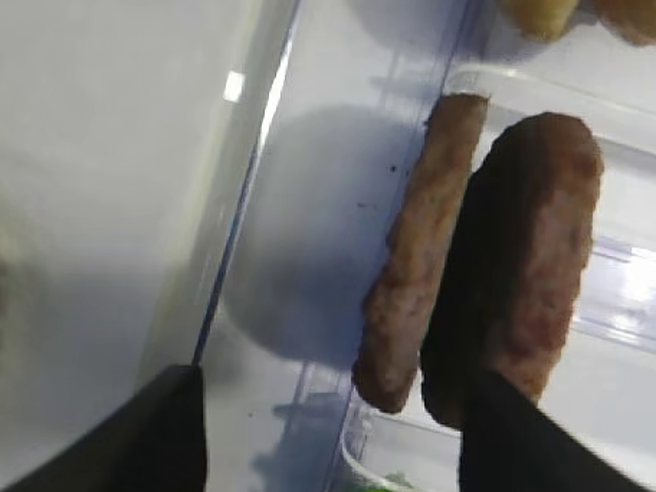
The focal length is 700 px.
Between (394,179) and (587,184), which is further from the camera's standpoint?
(394,179)

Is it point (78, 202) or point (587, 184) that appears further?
point (78, 202)

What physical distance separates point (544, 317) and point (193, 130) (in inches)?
5.57

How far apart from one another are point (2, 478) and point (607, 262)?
0.758 feet

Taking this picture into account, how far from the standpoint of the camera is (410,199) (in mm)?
165

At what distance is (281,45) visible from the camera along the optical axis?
0.809ft

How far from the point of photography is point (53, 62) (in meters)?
0.24

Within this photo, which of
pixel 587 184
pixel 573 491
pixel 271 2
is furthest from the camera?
pixel 271 2

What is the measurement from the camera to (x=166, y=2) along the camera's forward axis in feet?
0.80

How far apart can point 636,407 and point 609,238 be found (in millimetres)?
64

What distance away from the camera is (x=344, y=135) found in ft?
0.82

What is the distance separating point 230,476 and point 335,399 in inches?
1.89

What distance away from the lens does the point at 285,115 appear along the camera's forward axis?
250mm

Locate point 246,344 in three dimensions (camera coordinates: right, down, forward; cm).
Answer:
(-3.0, 3.6, 25.5)

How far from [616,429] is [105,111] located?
217 mm

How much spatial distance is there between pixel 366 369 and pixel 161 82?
0.13 metres

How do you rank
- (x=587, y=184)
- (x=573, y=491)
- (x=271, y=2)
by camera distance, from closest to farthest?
(x=573, y=491), (x=587, y=184), (x=271, y=2)

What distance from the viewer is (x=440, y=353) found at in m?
0.19

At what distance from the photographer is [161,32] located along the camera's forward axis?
0.802ft

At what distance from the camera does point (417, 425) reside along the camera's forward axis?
25.8 cm

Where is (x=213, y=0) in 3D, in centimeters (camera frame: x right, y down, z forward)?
(-3.9, -8.4, 24.4)

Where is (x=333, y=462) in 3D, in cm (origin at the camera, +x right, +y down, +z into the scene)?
(0.2, 8.0, 25.8)

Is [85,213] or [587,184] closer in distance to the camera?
[587,184]
